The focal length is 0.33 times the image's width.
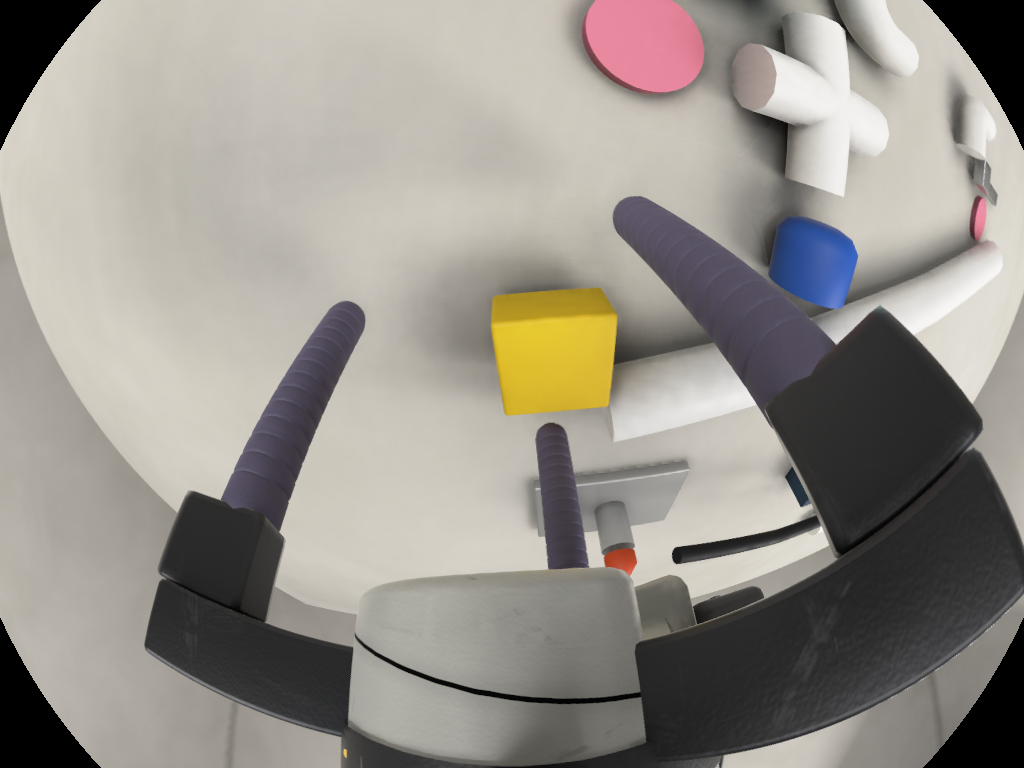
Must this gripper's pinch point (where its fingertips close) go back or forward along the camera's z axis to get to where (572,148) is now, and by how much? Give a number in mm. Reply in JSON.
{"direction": "back", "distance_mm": 22}

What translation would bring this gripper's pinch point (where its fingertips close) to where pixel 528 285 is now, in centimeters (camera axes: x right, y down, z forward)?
(0.9, -2.5, 2.0)

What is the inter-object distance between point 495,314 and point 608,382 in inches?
2.27

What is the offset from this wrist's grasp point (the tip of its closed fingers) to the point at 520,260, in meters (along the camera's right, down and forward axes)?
(0.005, -0.034, 0.012)

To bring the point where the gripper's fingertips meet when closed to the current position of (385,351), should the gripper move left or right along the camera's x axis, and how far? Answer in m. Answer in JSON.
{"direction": "left", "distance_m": 0.069}

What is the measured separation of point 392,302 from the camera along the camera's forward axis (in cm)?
16.2

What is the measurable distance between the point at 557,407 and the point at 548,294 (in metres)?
0.051

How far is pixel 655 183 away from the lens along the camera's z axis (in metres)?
0.125

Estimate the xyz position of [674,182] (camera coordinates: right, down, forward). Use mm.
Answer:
(74, -92, 124)

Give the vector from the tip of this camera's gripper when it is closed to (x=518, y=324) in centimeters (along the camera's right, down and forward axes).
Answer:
(0.4, 0.0, -1.2)

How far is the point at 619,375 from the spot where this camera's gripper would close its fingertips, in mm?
65

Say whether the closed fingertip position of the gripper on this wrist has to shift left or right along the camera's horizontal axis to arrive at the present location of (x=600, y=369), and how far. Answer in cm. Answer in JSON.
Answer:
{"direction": "right", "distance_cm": 3.9}

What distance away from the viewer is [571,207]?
13.4 centimetres

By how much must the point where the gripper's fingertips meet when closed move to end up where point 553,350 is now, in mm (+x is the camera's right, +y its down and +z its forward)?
(18, 10, -4)

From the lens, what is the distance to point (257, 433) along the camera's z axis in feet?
0.227

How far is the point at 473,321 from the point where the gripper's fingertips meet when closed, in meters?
0.038

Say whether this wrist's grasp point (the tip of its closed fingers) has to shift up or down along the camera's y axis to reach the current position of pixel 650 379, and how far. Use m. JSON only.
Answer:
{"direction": "down", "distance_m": 0.021}

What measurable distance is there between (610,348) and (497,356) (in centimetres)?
4.6

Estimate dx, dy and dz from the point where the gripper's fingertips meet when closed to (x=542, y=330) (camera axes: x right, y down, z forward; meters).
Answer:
(0.013, 0.002, -0.010)

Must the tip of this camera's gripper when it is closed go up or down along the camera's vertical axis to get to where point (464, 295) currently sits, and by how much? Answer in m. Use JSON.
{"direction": "up", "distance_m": 0.020}
